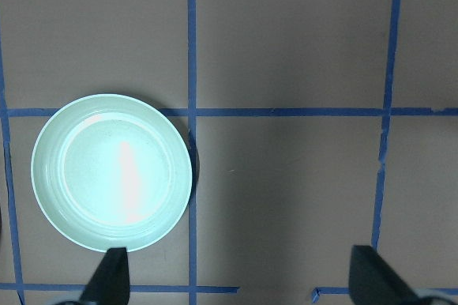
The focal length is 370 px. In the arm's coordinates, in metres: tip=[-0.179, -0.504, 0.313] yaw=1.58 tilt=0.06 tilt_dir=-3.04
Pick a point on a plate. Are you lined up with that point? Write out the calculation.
Plate: at (111, 166)
Spot straight below the gripper: (227, 163)
Offset right in the image ~ -0.148 m
Offset up in the image ~ -0.002 m
Image right, in the arm's axes = (cos(yaw), sin(yaw)) = (cos(1.58), sin(1.58)) = (-0.009, 1.000)
Image up, in the arm's axes = (-sin(yaw), cos(yaw)) = (-1.000, -0.009)
Move = offset right * image right + offset up * image up = -0.148 * (-0.009, 1.000) + (-0.002) * (-1.000, -0.009) = (0.003, -0.148) m
New position = tip + move = (-0.179, -0.504) + (0.003, -0.148) = (-0.176, -0.652) m
Distance to move = sqrt(0.003**2 + (-0.148)**2) = 0.148 m
Lined up (within 0.02 m)? 0.148 >= 0.02, so no
